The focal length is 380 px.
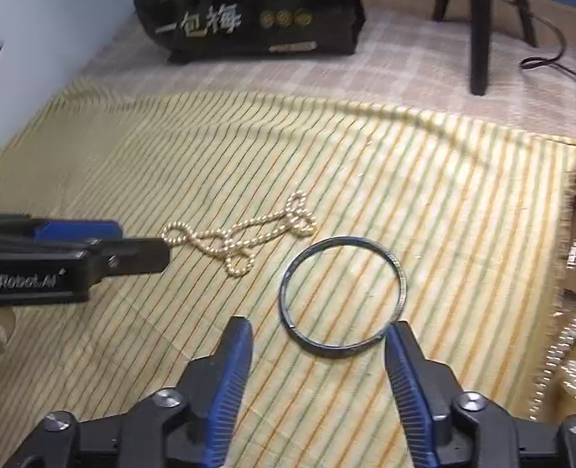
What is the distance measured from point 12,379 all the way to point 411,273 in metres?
0.32

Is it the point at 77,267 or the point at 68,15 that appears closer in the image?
the point at 77,267

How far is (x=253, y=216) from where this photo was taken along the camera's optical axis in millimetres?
257

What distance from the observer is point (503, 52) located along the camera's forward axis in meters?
0.29

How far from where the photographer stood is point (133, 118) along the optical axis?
360mm

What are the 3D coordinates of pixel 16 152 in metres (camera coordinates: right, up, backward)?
(-0.369, 0.107, -0.411)

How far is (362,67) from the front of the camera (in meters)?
0.32

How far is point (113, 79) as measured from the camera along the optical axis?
0.44 meters

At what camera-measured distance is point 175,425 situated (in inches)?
2.85

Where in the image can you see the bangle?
(342, 297)

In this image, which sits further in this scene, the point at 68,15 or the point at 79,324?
the point at 68,15

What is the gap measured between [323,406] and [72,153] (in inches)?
14.12

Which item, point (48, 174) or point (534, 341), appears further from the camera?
point (48, 174)

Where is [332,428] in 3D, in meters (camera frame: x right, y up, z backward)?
(0.021, -0.097, -0.173)

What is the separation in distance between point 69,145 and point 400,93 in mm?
351

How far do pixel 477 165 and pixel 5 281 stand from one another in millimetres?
261

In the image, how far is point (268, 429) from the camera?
0.591ft

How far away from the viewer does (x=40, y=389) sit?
9.09 inches
